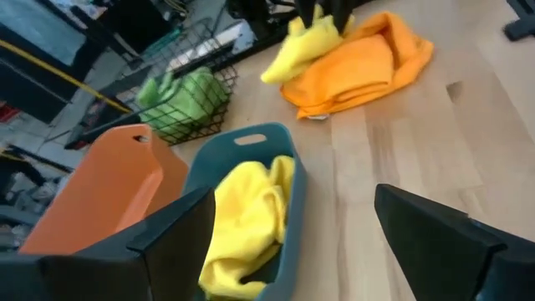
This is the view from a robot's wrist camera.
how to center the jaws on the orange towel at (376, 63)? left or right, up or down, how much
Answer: Right by 5.1in and up by 1.8in
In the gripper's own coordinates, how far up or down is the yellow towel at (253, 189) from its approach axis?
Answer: Down by 3.5in
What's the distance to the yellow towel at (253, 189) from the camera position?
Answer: ~12.1in
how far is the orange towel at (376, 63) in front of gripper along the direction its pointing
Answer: ~11.1in
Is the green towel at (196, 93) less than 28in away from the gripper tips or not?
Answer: Yes
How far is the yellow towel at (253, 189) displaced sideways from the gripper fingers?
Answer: Left by 1.1in
